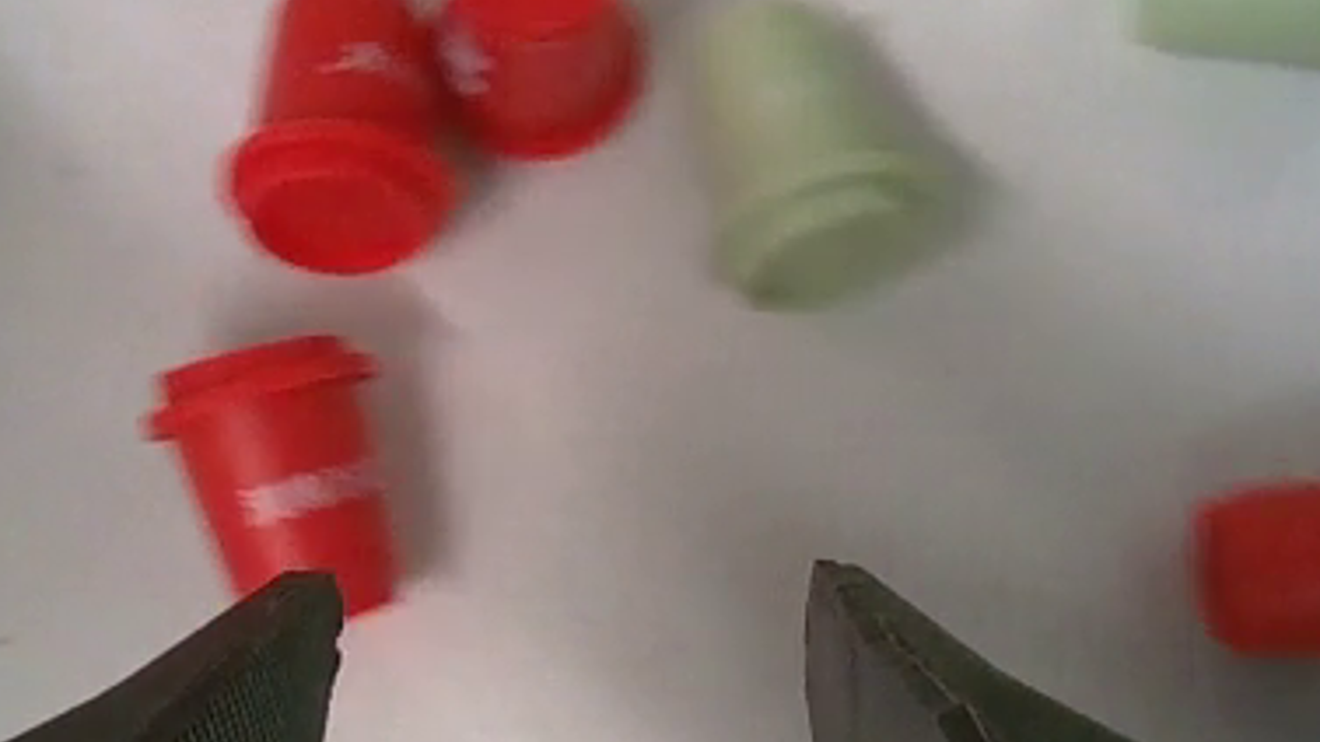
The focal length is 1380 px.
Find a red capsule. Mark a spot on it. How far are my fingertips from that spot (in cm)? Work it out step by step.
Where the fingertips would meet: at (518, 609), depth ≈ 14.9 cm
Red capsule: at (281, 470), depth ≈ 20.0 cm
Forward = object depth − fingertip depth = 20.0 − 14.9 = 5.1 cm
Right of the fingertips ≈ -3.6 cm
Down from the fingertips ≈ -1.4 cm
Total distance = √(forward² + right² + down²) = √(5.1² + (-3.6)² + (-1.4)²) = 6.4 cm
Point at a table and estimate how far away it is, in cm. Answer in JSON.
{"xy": [561, 593], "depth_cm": 22.5}
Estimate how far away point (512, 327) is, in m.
0.233
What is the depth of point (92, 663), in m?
0.225
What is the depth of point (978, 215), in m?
0.235
